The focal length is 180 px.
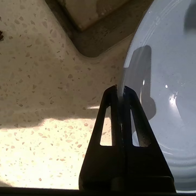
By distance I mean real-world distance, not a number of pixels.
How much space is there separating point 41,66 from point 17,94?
0.031 metres

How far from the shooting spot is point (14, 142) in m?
0.159

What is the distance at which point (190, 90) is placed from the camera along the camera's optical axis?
0.154 metres

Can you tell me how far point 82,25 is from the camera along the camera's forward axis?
1.054 feet

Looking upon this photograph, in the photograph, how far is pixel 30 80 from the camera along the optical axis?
14.2 centimetres

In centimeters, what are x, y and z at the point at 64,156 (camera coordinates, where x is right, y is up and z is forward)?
(-3.3, -5.8, 17.3)

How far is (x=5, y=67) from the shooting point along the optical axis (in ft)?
0.445

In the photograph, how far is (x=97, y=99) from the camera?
158 millimetres

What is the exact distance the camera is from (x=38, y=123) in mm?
156

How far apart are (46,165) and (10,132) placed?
0.049 m

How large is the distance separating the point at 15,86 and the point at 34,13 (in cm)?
5.8

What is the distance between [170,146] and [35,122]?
0.415 feet

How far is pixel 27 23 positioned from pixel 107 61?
67 mm

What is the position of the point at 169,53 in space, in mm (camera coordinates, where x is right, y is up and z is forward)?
(54, 34, 133)

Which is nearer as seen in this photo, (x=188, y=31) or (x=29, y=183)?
(x=188, y=31)

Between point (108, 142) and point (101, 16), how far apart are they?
23.3 centimetres

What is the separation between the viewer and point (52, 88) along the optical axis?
0.148 metres

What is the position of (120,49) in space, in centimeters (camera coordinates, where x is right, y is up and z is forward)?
(1.9, 4.0, 14.7)

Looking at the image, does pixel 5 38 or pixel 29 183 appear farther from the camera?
pixel 29 183

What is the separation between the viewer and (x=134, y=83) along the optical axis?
0.135m
